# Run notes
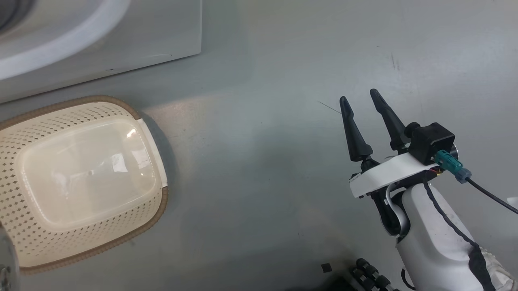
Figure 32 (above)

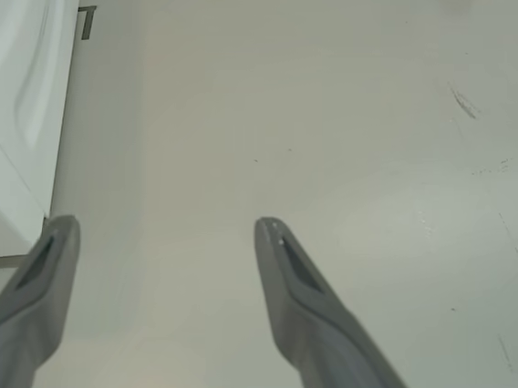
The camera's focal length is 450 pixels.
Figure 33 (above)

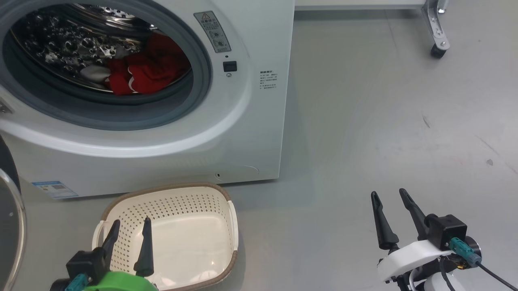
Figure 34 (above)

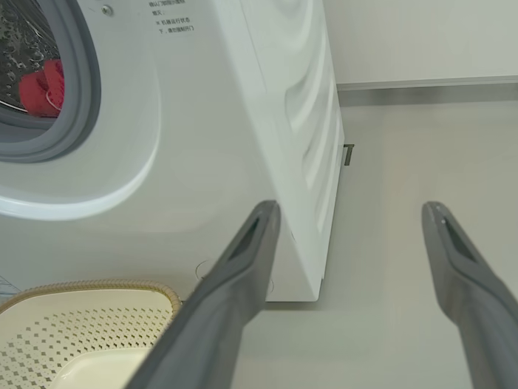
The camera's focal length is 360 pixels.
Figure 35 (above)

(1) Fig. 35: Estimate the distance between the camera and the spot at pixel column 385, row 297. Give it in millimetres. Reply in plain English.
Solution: Measured from the camera, the spot at pixel column 385, row 297 is 515 millimeters away.
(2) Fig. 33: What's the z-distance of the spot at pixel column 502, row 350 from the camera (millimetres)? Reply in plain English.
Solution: In camera coordinates, the spot at pixel column 502, row 350 has a depth of 390 millimeters.
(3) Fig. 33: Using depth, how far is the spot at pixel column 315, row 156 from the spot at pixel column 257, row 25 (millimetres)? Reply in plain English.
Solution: The distance separating the spot at pixel column 315, row 156 and the spot at pixel column 257, row 25 is roughly 227 millimeters.
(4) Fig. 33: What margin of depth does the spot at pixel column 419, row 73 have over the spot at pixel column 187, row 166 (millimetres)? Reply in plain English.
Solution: The distance from the camera to the spot at pixel column 419, row 73 minus the distance to the spot at pixel column 187, row 166 comes out to 90 millimeters.
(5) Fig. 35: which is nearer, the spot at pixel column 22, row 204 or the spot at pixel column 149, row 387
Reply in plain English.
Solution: Out of the spot at pixel column 22, row 204 and the spot at pixel column 149, row 387, closest to the camera is the spot at pixel column 149, row 387.
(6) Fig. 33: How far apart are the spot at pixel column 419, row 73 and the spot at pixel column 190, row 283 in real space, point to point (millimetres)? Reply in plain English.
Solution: The direct distance between the spot at pixel column 419, row 73 and the spot at pixel column 190, row 283 works out to 363 millimeters.
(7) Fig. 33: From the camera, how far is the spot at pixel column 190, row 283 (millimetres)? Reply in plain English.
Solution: The spot at pixel column 190, row 283 lies at roughly 400 millimeters from the camera.
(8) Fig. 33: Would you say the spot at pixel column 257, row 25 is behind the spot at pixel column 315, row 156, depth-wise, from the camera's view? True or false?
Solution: True.
